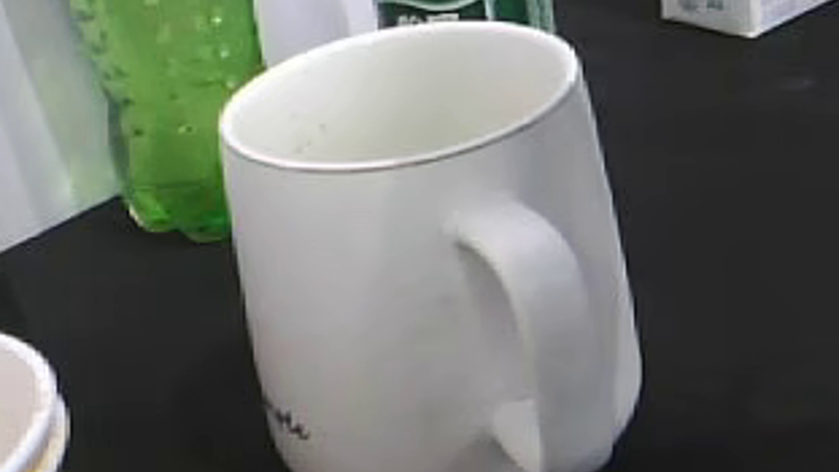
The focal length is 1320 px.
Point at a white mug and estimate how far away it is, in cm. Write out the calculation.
Location: (416, 306)
Opposite edges: (246, 307), (618, 241)
Apparent size = √((618 - 246)² + (307 - 241)²) = 378 px
Real size ≈ 8.2 cm
Depth = focal length × real size / apparent size = 1320 × 8.2 / 378 = 28.6 cm
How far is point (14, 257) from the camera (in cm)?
45.5
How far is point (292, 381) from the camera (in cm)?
28.6
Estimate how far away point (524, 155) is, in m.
0.262
